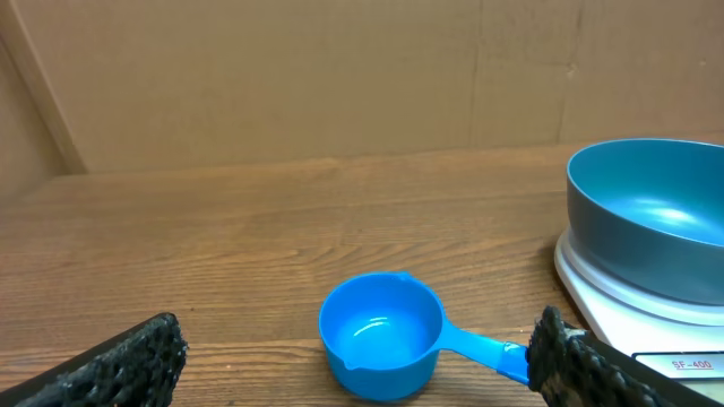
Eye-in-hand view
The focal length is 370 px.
Prompt: Distance from the jaw tips to the scale at pixel column 662, row 329 along the approach axis? Reply in plain English.
Response: 12.2 cm forward.

Prompt: State whether the scale at pixel column 662, row 329 appears left or right of the gripper. Reply in plain English.
Response: That's right.

Prompt: What forward distance along the gripper's pointing direction separates the fingertips from the smaller blue handled plastic scoop at pixel column 386, row 327? Reply in plain English.
Response: Roughly 15.1 cm ahead of the tips.

Prompt: how far left or right do the fingers have to go to be in line with the smaller blue handled plastic scoop at pixel column 386, row 327
Reply in plain English.
Response: About 1.9 cm to the right.

Prompt: teleop check: sideways distance from claw to the round deep bright blue bowl at pixel column 645, row 181? Reply in plain English.
Response: Should be 26.7 cm to the right.

